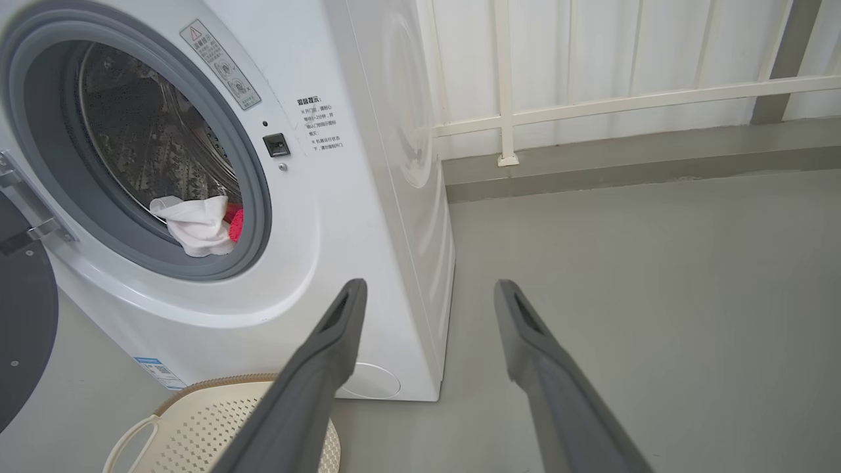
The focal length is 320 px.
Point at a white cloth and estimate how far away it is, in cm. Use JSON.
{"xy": [197, 225], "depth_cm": 50.4}
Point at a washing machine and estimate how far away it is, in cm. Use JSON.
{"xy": [250, 100], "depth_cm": 30.7}
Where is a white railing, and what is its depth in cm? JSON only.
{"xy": [766, 86], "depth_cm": 91.6}
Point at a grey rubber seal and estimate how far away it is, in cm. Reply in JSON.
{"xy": [83, 196], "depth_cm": 43.9}
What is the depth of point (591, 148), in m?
1.191
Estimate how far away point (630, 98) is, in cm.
105.1
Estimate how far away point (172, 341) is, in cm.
55.9
